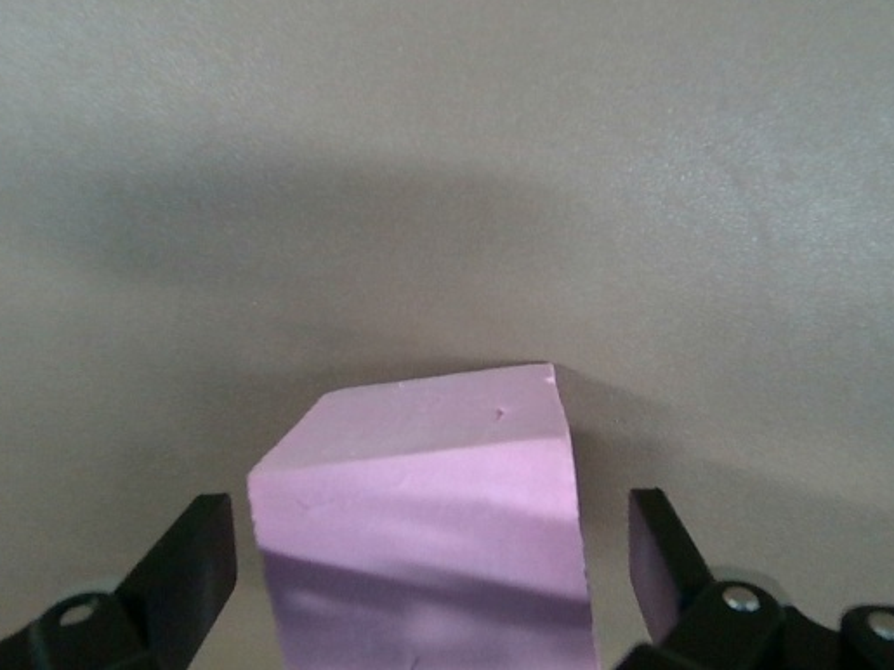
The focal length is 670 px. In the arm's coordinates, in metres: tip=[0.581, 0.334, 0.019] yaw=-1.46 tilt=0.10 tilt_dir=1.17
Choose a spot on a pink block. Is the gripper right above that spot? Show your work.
Pink block: at (422, 525)
Spot straight below the gripper: (433, 500)
Offset right in the picture: about 0.003 m
Offset up in the picture: about 0.013 m, after correcting for the viewing angle (in raw pixels, the point is below the landing spot)
Picture right, in the arm's axes = (cos(yaw), sin(yaw)) = (cos(-1.46), sin(-1.46)) = (0.111, -0.994)
Picture up, in the arm's axes = (-sin(yaw), cos(yaw)) = (0.994, 0.111)
Move = offset right * picture right + offset up * picture up = 0.003 * (0.111, -0.994) + 0.013 * (0.994, 0.111) = (0.013, -0.002) m
Goal = tip + move = (0.581, 0.334) + (0.013, -0.002) = (0.594, 0.332) m
Length of the move = sqrt(0.013^2 + (-0.002)^2) = 0.013 m
Lined up (within 0.02 m)? 0.013 < 0.02, so yes
